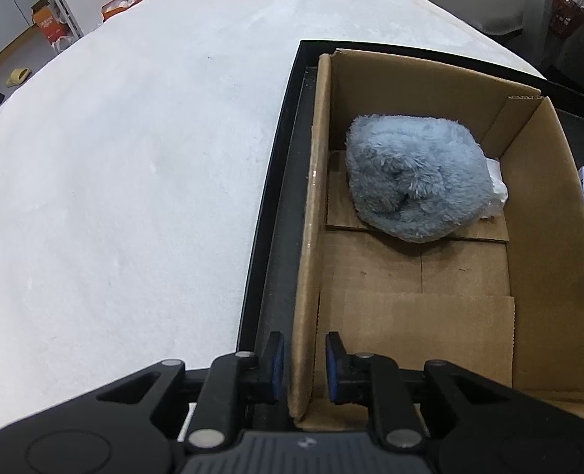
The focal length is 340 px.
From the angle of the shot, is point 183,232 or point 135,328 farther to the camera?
point 183,232

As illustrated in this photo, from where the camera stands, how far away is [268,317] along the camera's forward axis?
0.211 m

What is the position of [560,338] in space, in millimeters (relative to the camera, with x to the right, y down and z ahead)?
(151, 54, 137)

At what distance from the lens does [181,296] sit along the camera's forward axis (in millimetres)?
223

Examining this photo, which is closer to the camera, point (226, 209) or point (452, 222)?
point (452, 222)

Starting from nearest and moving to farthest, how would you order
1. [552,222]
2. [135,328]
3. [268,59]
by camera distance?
[552,222] → [135,328] → [268,59]

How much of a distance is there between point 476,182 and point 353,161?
0.072 metres

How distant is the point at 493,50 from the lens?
0.303 m

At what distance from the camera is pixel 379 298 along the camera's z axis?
8.04 inches

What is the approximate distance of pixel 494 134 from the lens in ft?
0.658

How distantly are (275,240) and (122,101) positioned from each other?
0.846ft

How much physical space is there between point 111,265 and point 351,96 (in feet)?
0.710

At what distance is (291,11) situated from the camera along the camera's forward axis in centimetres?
36.8

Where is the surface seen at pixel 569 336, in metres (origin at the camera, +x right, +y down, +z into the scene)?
(0.151, 0.051, 0.130)

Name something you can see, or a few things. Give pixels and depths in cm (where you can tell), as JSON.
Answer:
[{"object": "open cardboard box", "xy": [541, 248], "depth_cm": 16.6}, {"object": "white crumpled wad", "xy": [496, 184]}, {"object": "fluffy grey-blue plush", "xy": [414, 180], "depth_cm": 16.5}, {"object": "white bed", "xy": [129, 148], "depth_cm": 29.1}, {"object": "black tray", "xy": [274, 211], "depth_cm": 23.4}]

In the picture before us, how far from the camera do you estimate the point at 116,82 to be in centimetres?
34.6

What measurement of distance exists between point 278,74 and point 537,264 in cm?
28.4

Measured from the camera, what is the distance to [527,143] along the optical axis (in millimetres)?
182
